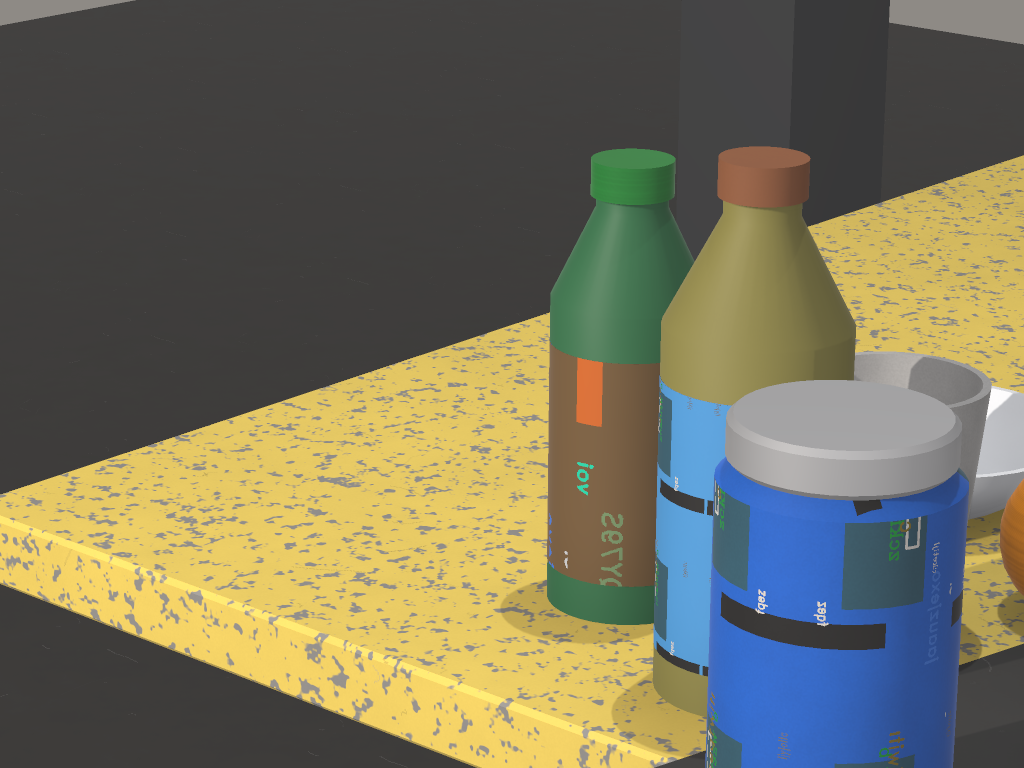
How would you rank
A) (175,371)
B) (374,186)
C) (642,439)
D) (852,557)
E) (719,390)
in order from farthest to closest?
(374,186)
(175,371)
(642,439)
(719,390)
(852,557)

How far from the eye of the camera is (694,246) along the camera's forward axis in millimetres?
3046

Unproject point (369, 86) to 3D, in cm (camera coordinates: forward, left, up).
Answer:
(583.8, 27.7, 57.8)

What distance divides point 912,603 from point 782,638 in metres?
0.039

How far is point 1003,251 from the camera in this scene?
1.573 meters

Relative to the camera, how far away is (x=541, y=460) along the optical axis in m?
1.258

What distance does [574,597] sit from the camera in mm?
1094

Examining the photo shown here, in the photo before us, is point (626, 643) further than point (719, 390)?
Yes

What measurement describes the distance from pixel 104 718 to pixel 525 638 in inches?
79.70

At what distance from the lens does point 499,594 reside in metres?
1.117

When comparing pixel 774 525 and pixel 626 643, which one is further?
pixel 626 643

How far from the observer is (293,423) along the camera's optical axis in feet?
4.269

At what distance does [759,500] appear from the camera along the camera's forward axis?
2.851 feet

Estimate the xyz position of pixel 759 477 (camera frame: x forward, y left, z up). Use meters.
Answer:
(0.869, -0.072, -0.027)

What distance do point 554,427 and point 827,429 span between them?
226mm

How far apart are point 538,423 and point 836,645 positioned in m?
0.446

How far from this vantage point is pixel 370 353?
4.210 meters
